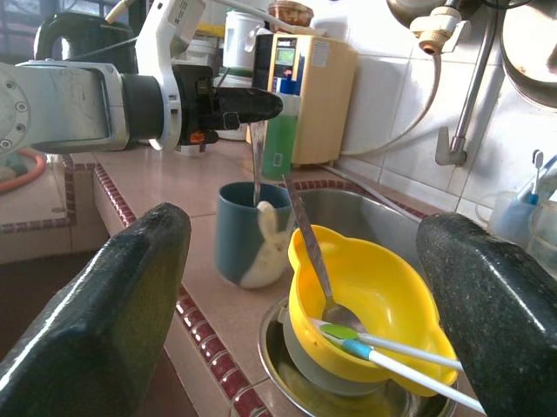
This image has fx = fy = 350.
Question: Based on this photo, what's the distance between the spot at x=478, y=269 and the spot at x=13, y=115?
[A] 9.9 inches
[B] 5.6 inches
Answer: [A]

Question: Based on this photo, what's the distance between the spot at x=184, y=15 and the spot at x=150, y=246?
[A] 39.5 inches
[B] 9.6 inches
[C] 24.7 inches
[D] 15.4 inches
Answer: [B]

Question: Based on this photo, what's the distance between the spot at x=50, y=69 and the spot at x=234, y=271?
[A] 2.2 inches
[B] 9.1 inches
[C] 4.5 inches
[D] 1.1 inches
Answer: [B]

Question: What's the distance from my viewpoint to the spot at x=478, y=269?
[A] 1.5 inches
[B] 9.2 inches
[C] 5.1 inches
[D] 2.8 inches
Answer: [D]

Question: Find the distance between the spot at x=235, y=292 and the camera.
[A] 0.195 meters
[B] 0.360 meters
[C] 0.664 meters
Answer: [B]

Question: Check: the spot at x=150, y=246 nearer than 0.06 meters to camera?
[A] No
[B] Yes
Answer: [A]

